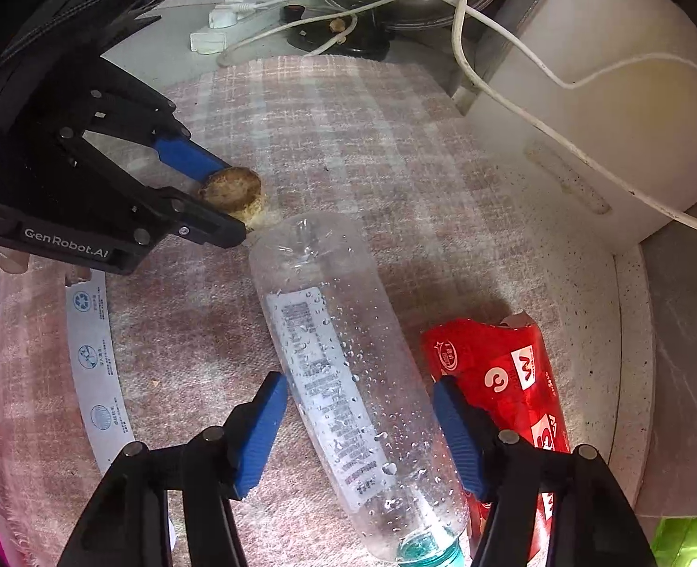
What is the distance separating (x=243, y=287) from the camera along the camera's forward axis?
15.0 cm

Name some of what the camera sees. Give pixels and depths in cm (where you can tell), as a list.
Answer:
- curved white paper strip [95,352]
- teal cap [433,562]
- empty clear plastic bottle [350,380]
- red snack wrapper [507,380]: 10.5 cm

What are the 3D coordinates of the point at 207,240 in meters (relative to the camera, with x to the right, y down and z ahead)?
(-0.068, -0.021, 0.127)

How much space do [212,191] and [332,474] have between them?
164 millimetres

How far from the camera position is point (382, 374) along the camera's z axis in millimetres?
149

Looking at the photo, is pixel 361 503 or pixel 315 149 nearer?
pixel 361 503

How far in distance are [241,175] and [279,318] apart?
84mm

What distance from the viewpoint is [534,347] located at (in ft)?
0.383

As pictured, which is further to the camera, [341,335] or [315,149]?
[315,149]

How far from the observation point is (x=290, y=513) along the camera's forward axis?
11.2 centimetres

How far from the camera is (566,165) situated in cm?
22.2

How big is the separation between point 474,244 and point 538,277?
0.199ft

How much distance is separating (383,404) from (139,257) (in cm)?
13.3

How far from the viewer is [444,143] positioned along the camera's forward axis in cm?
22.4

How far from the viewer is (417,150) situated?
0.703 feet

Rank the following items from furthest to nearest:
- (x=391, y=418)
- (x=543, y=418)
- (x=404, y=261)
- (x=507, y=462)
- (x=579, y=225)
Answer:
(x=579, y=225), (x=404, y=261), (x=391, y=418), (x=543, y=418), (x=507, y=462)

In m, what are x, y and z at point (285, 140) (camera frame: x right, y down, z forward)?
(-0.046, -0.105, 0.191)

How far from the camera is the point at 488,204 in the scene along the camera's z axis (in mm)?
209
